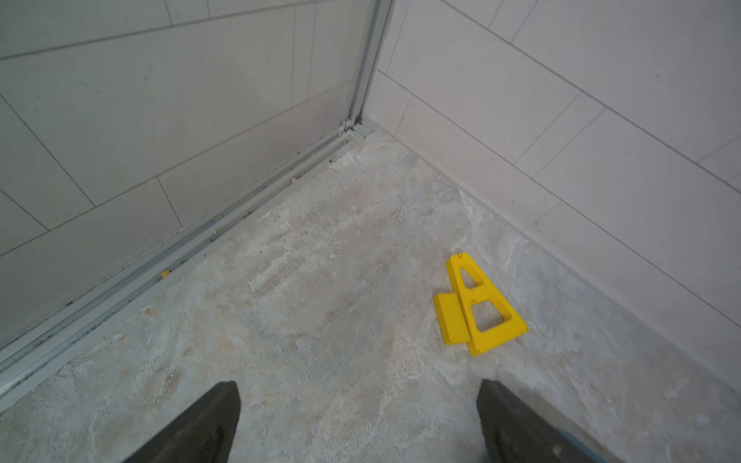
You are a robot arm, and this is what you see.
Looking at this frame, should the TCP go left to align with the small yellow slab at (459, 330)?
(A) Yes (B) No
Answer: (B) No
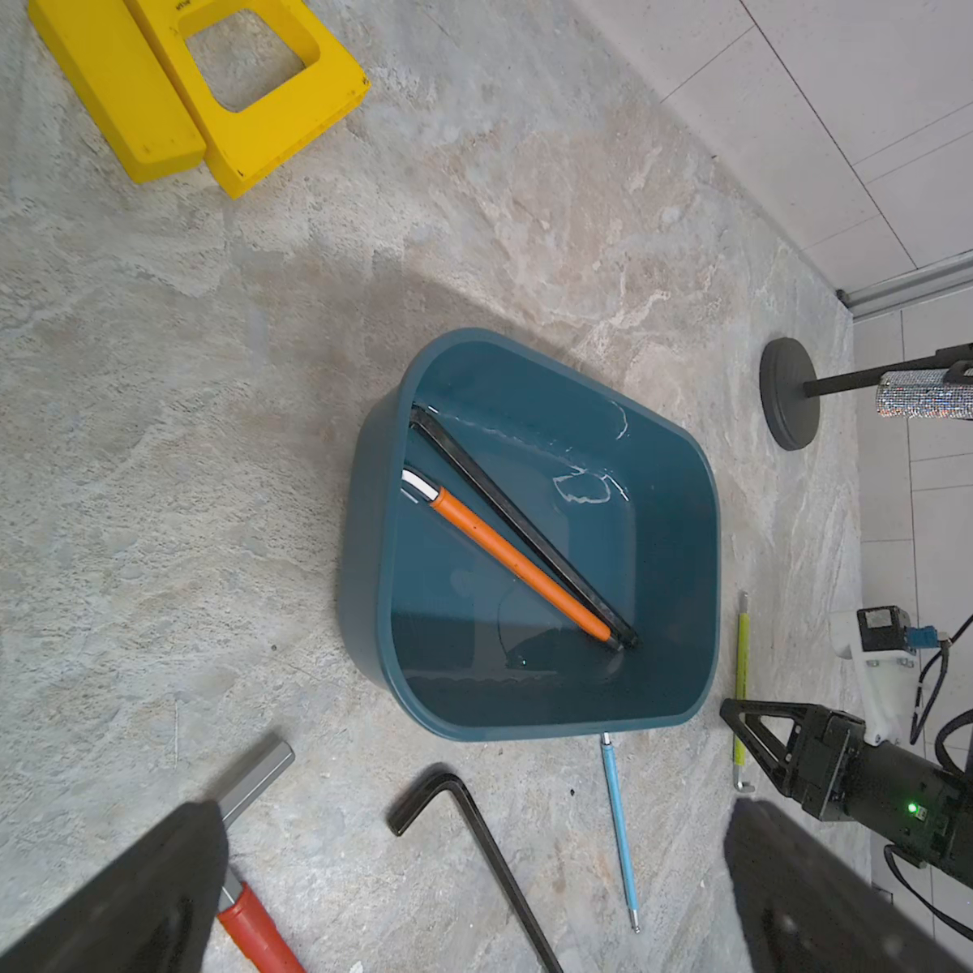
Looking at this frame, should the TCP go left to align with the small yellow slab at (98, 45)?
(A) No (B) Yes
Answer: (B) Yes
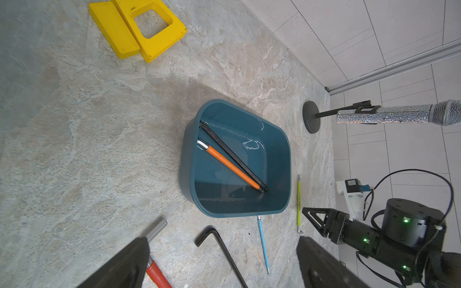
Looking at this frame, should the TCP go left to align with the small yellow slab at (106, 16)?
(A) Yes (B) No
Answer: (A) Yes
